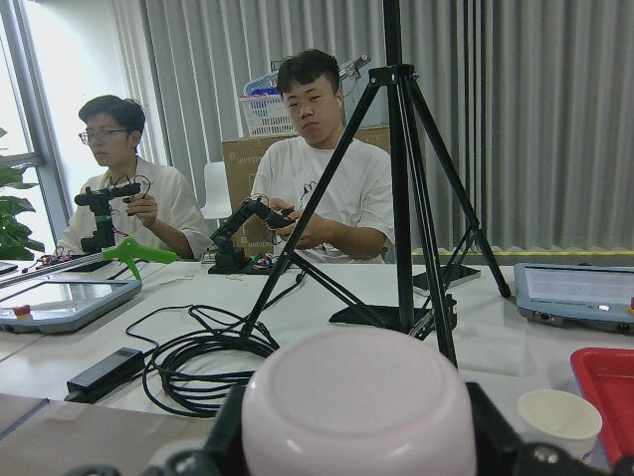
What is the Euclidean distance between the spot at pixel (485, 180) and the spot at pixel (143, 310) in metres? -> 2.73 m
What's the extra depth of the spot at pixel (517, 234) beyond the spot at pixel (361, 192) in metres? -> 1.75 m
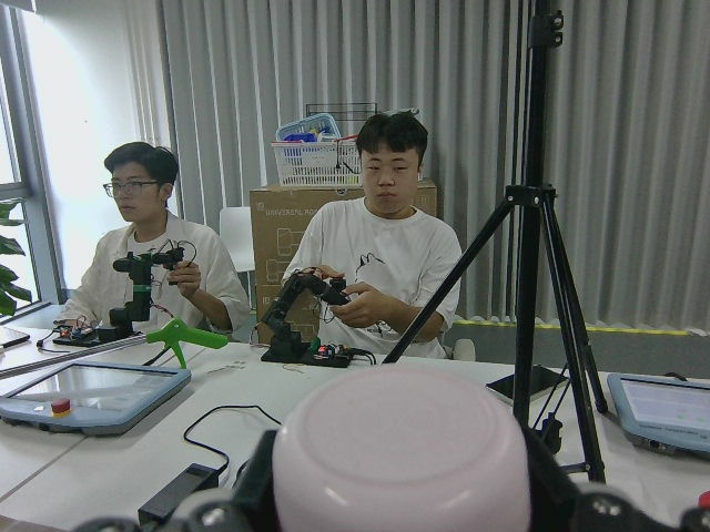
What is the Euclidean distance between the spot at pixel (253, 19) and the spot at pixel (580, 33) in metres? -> 1.97 m
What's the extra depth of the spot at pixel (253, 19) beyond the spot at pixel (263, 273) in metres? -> 0.58 m
